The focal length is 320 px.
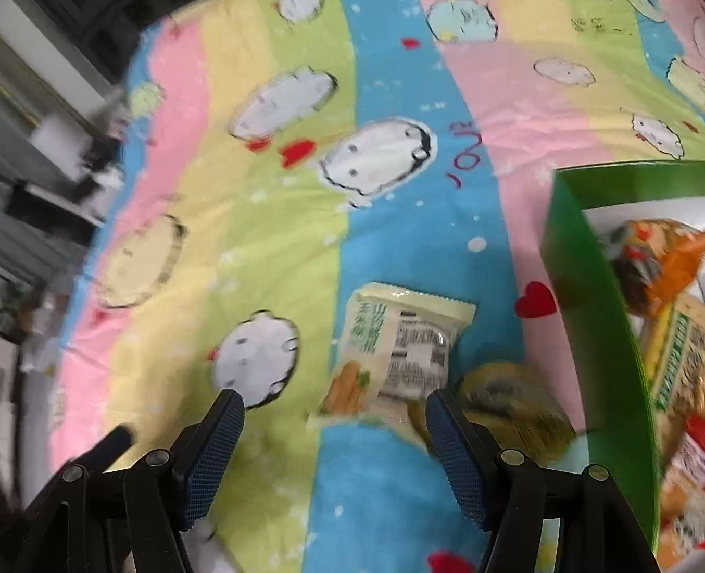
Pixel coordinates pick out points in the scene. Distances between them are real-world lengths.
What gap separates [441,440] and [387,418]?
51 mm

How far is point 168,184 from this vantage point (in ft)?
1.226

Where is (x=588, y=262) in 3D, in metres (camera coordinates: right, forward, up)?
(0.103, 0.112, 0.012)

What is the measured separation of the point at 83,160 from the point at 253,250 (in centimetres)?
57.7

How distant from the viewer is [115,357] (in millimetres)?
252

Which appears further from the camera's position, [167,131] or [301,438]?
[167,131]

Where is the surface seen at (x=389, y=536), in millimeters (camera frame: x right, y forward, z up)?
(21, 128, -127)

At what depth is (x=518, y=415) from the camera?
10.7 centimetres

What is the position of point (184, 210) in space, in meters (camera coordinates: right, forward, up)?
(-0.191, 0.327, 0.091)

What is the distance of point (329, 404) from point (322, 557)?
92 millimetres

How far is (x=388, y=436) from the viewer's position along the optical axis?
15.9cm

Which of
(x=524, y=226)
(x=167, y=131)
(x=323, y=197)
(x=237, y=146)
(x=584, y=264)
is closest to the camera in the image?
(x=584, y=264)

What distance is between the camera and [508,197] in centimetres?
20.5

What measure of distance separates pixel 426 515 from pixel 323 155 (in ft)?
0.969

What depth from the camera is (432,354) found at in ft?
0.493

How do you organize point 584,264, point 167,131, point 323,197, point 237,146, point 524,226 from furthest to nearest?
1. point 167,131
2. point 237,146
3. point 323,197
4. point 524,226
5. point 584,264

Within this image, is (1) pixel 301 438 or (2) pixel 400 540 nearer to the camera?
(2) pixel 400 540

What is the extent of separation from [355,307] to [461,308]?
0.059 m

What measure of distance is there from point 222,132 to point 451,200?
345mm

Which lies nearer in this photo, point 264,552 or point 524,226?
point 264,552

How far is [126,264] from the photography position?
0.316m

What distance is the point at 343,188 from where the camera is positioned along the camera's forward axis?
0.259 meters

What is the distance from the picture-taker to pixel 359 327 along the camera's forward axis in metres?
0.174
